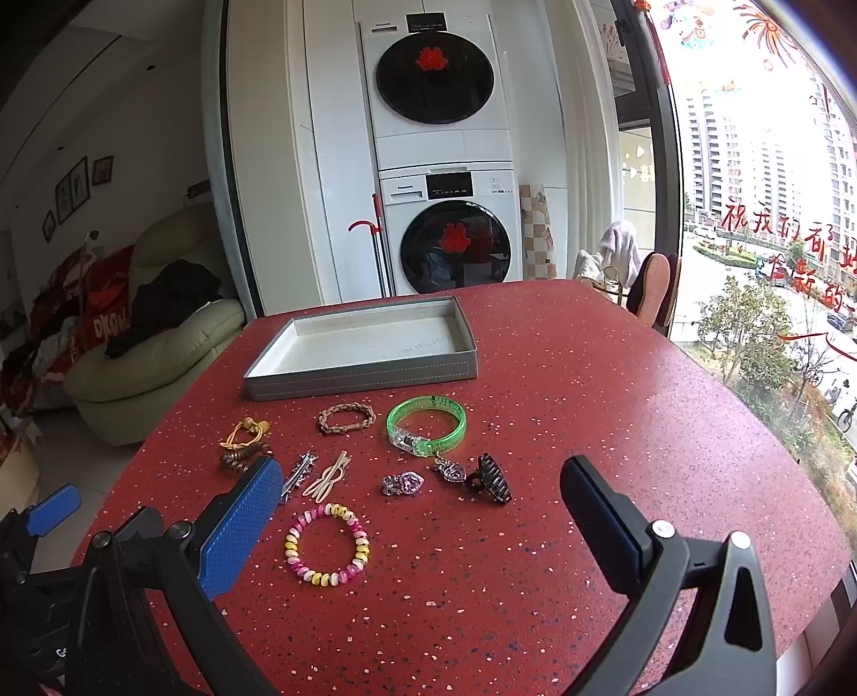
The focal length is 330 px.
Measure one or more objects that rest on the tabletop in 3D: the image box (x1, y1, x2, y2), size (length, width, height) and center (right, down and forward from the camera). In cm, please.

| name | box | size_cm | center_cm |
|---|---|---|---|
| black hair claw clip | [465, 453, 512, 505] | [3.5, 1.4, 3.4] | [4.5, 9.5, 22.3] |
| green bracelet | [386, 396, 466, 457] | [7.4, 7.1, 1.5] | [-0.2, 7.2, 30.2] |

